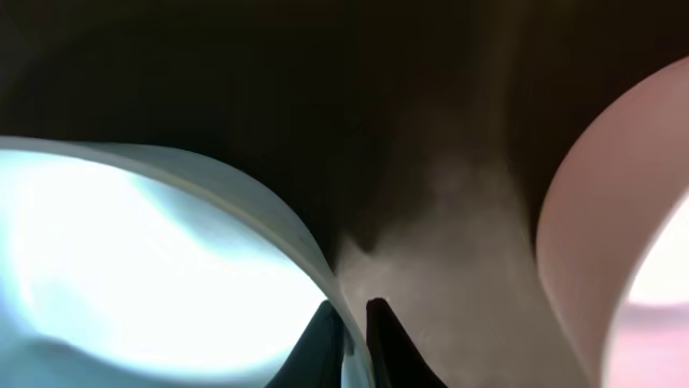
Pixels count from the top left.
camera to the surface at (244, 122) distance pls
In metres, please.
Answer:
0.093 m
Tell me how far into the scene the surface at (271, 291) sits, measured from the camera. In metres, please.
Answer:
0.109 m
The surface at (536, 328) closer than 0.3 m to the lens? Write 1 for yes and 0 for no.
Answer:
1
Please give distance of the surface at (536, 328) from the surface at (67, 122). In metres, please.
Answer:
0.161 m
